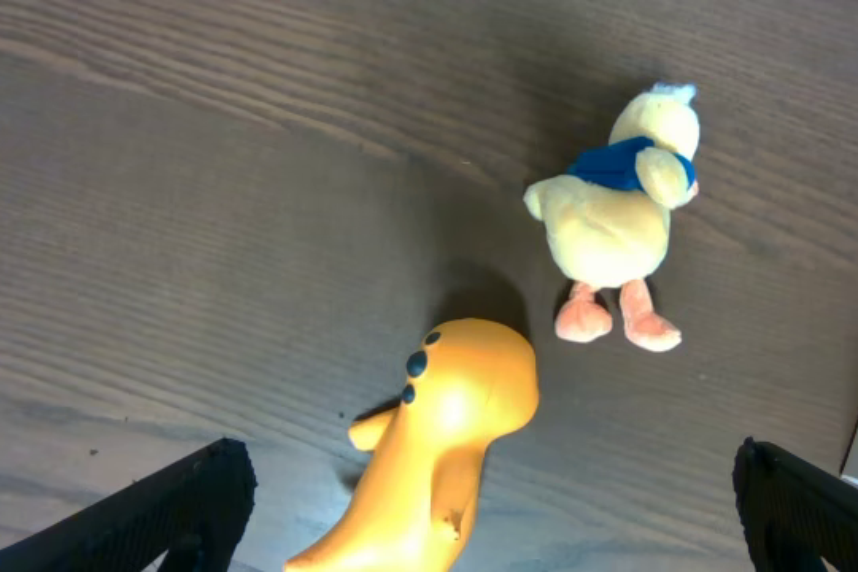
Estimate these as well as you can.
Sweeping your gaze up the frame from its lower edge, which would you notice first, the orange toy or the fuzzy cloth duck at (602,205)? The orange toy
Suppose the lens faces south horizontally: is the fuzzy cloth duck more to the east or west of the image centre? West
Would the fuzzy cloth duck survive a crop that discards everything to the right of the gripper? No
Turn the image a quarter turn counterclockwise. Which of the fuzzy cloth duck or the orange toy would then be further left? The fuzzy cloth duck
